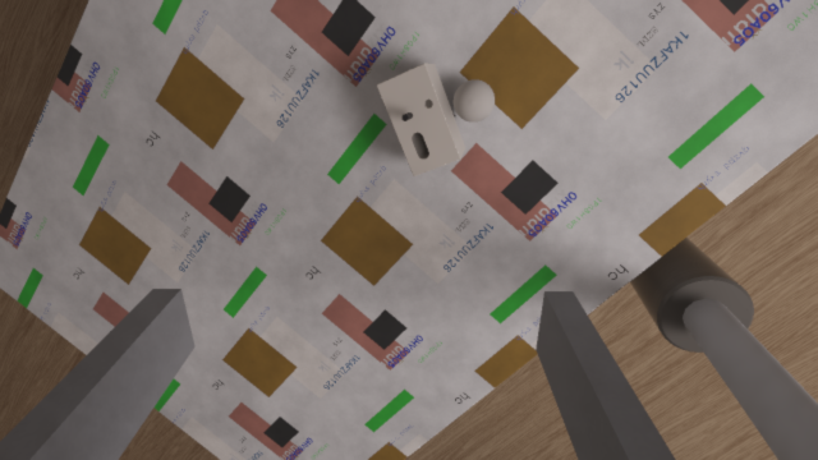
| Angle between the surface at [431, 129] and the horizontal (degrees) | 0 |
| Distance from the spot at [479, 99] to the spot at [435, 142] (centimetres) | 5.9 |
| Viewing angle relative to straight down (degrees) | 22 |
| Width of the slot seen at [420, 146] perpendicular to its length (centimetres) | 1.1 |
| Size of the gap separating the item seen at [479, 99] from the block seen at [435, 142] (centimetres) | 0.6 |
